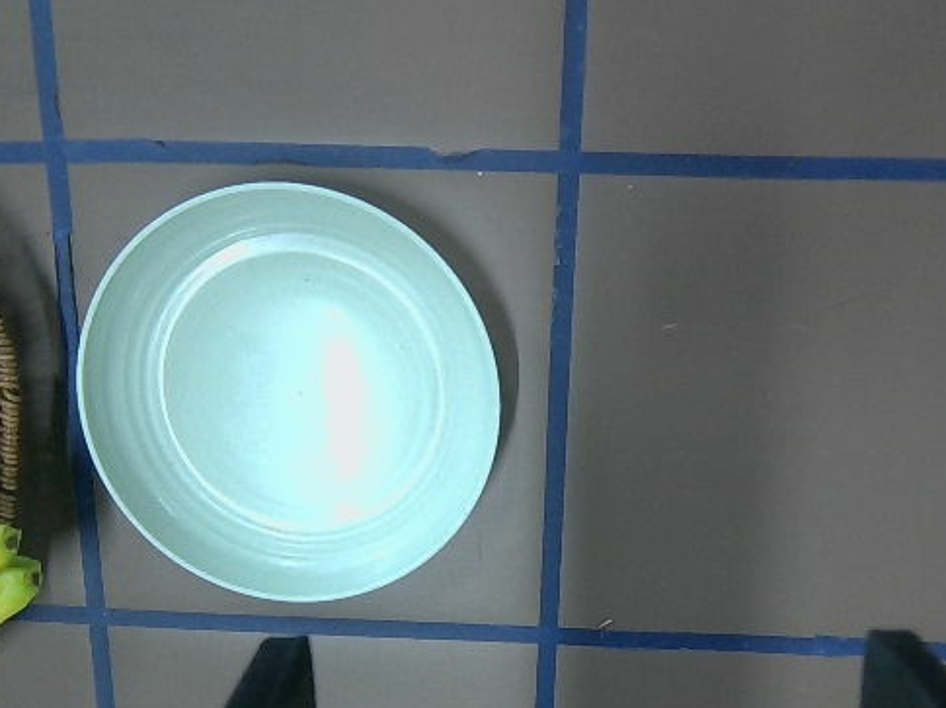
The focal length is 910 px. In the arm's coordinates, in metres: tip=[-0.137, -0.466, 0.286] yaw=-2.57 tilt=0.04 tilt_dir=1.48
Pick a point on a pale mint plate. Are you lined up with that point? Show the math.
Pale mint plate: at (291, 394)
Where the gripper would land: (571, 374)
Gap right in the picture ≈ -0.134 m
Gap up in the picture ≈ -0.007 m
Picture right, in the arm's axes = (cos(yaw), sin(yaw)) = (cos(-2.57), sin(-2.57)) = (-0.841, -0.541)
Picture up, in the arm's axes = (-sin(yaw), cos(yaw)) = (0.541, -0.841)
Move = gap right × picture right + gap up × picture up = -0.134 × (-0.841, -0.541) + (-0.007) × (0.541, -0.841) = (0.109, 0.078) m
Goal = tip + move = (-0.137, -0.466) + (0.109, 0.078) = (-0.028, -0.388) m
Length of the move = √(0.109² + 0.078²) = 0.134 m
Lined up (within 0.02 m)? 0.134 ≥ 0.02, so no
